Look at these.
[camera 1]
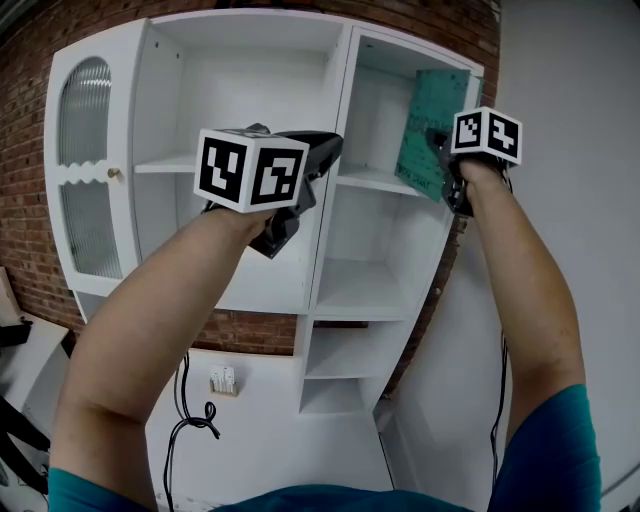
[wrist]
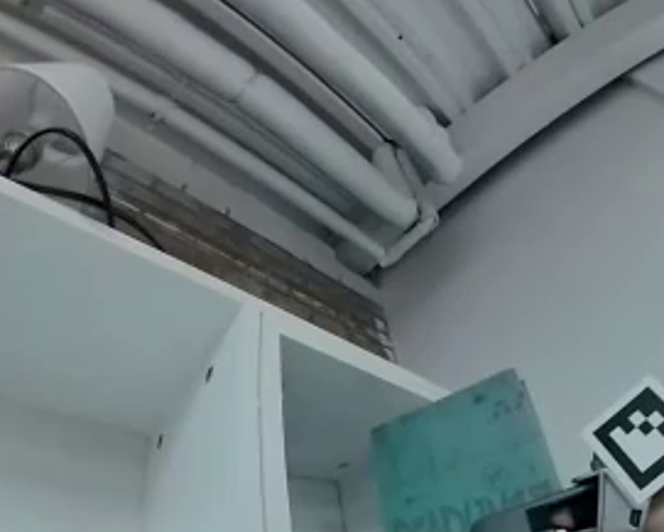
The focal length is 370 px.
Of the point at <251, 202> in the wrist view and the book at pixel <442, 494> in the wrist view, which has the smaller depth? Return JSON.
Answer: {"value": "book at pixel <442, 494> in the wrist view"}
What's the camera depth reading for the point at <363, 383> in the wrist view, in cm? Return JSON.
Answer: {"value_cm": 34.9}
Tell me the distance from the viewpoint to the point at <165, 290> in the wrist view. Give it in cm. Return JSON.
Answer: {"value_cm": 27.8}
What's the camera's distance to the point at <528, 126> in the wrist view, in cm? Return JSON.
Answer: {"value_cm": 102.5}
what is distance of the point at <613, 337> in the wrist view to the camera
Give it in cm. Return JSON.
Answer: {"value_cm": 58.4}
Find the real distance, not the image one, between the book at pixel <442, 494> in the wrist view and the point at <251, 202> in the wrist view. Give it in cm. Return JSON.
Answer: {"value_cm": 96.0}
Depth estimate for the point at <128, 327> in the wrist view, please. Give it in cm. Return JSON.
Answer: {"value_cm": 28.9}
